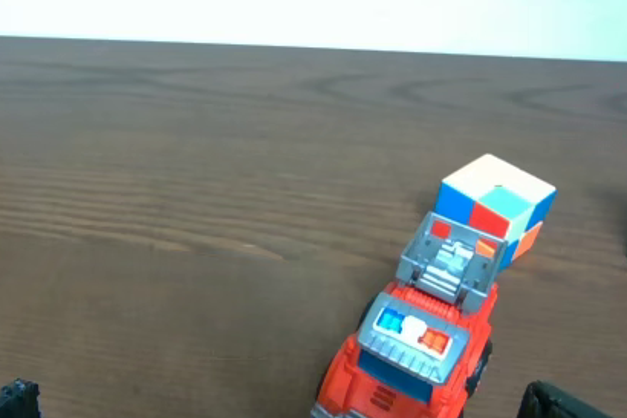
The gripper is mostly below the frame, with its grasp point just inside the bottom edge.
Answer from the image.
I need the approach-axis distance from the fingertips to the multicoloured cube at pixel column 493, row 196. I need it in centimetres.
It's 20.3 cm.
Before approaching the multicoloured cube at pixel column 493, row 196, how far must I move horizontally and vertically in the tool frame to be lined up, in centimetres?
Shift 13.2 cm right and 3.7 cm down.
